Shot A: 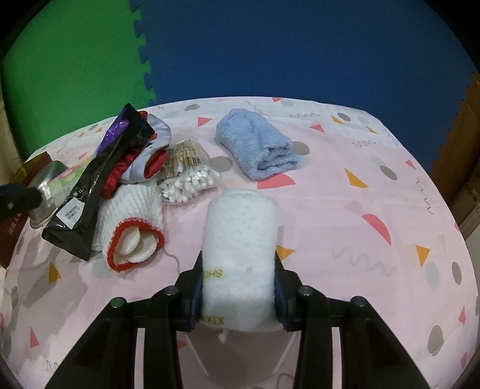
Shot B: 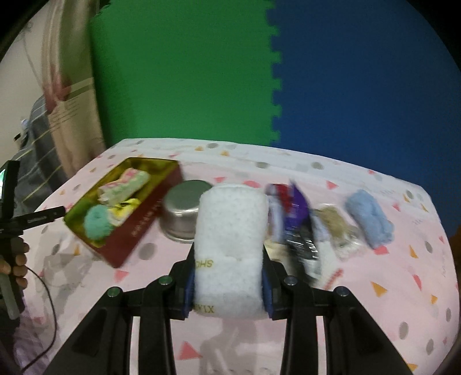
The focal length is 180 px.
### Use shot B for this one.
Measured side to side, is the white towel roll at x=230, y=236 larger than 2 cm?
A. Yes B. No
A

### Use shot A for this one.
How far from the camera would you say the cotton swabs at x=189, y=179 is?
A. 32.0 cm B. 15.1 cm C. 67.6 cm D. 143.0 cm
B

